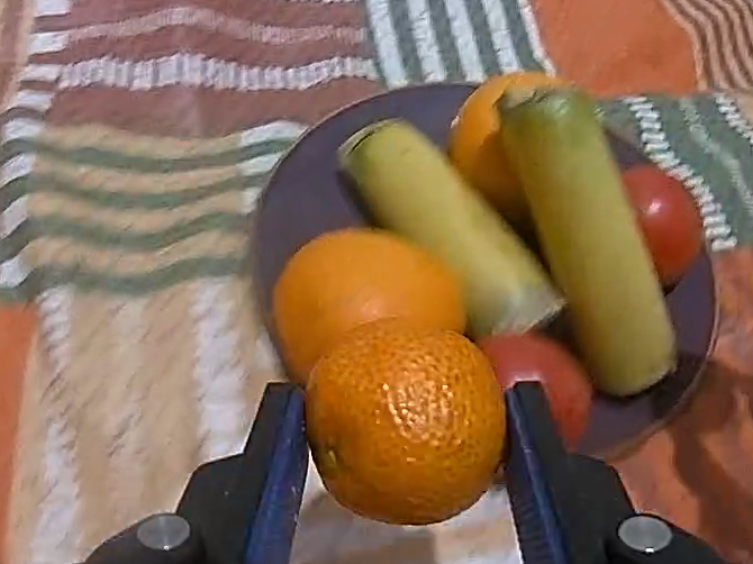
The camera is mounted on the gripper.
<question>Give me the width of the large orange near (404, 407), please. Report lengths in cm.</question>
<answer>approx. 3.3 centimetres</answer>
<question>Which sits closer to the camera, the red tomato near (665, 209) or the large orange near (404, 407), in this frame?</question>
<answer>the large orange</answer>
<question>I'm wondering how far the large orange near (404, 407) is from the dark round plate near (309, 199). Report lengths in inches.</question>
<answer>approx. 7.2 inches</answer>
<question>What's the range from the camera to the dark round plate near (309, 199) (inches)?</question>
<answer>approx. 11.1 inches</answer>
